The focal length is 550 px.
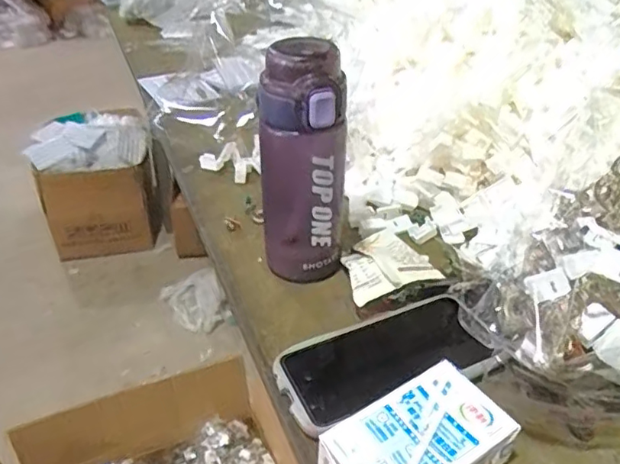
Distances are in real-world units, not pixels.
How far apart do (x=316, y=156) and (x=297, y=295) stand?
0.131 metres

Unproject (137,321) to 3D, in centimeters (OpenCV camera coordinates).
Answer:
(-44.5, 23.2, 143.2)

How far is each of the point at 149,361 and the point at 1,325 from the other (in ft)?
1.435

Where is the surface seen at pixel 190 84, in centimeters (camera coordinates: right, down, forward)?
(-19.4, -24.0, 90.1)

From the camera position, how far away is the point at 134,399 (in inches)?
35.23

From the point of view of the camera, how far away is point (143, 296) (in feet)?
4.917

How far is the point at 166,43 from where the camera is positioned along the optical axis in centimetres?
109.6

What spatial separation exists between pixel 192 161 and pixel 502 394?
0.456m

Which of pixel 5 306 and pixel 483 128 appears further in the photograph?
pixel 5 306

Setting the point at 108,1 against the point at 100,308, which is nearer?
the point at 108,1

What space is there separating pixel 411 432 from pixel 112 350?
1167mm

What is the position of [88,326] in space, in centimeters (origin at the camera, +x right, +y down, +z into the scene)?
(-56.2, 24.0, 141.1)

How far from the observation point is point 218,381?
941 mm

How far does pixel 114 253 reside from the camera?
167.7cm

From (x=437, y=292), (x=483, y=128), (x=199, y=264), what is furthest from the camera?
(x=199, y=264)

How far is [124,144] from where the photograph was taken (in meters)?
1.624

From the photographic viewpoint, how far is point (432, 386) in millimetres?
364

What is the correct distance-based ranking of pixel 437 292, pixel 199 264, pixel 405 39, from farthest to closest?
1. pixel 199 264
2. pixel 405 39
3. pixel 437 292

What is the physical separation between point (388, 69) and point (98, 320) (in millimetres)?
1059

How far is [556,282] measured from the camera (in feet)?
1.250

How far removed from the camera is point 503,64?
0.595 meters

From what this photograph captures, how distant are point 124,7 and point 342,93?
0.925m

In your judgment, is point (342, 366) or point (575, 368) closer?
point (575, 368)
